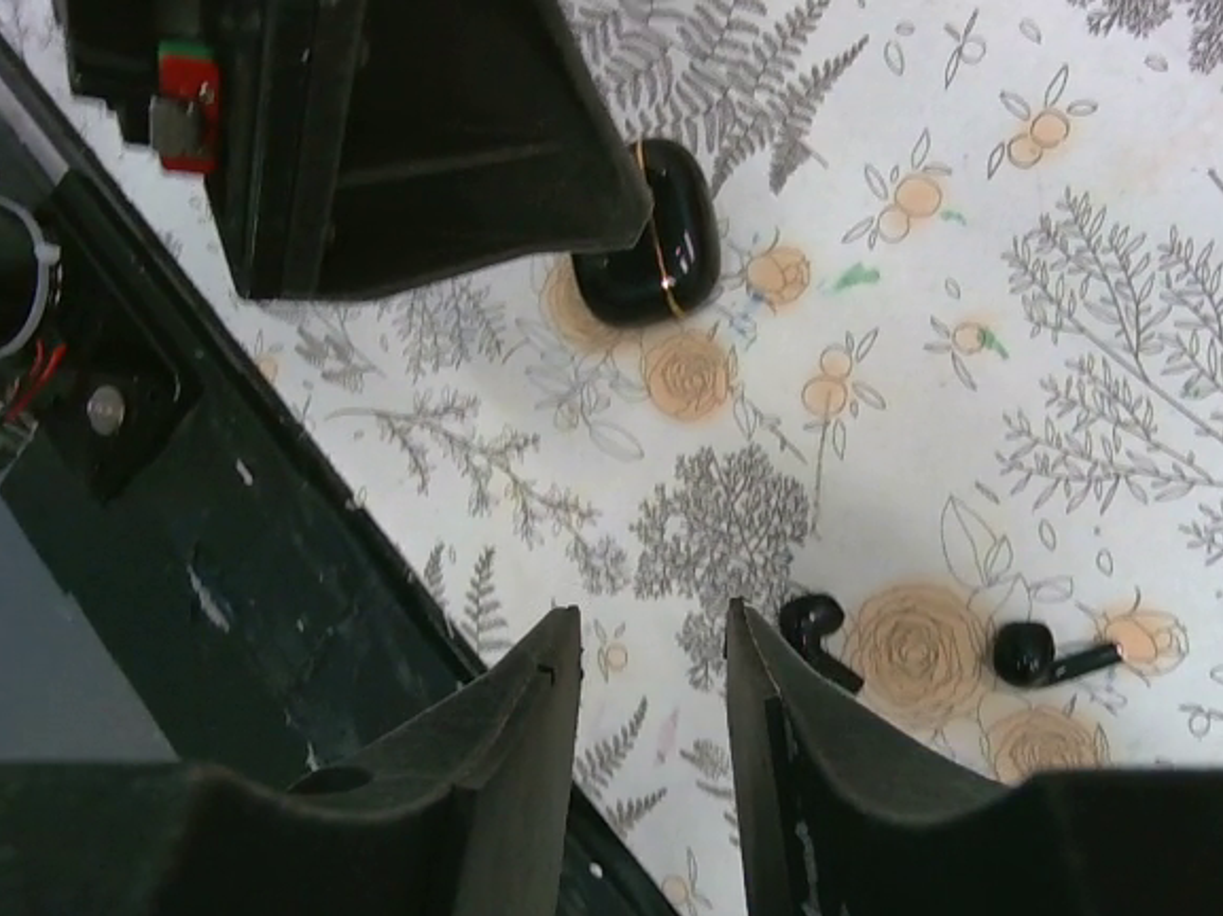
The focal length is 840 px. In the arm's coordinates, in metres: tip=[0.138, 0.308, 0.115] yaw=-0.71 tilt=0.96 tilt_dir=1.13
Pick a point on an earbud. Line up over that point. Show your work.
Earbud: at (1024, 645)
Going straight down, the gripper lands at: (778, 598)
Error right in the picture ≈ 0.066 m
Error up in the picture ≈ -0.011 m
Picture right, in the arm's axes = (cos(yaw), sin(yaw)) = (cos(-0.71), sin(-0.71)) = (0.758, -0.652)
Picture up, in the arm's axes = (-sin(yaw), cos(yaw)) = (0.652, 0.758)
Move = error right × picture right + error up × picture up = 0.066 × (0.758, -0.652) + (-0.011) × (0.652, 0.758) = (0.043, -0.051) m
Goal = tip + move = (0.138, 0.308) + (0.043, -0.051) = (0.181, 0.257) m
Distance to move = √(0.043² + (-0.051)²) = 0.067 m
Lined up to begin with (within 0.02 m)? 0.067 ≥ 0.02, so no
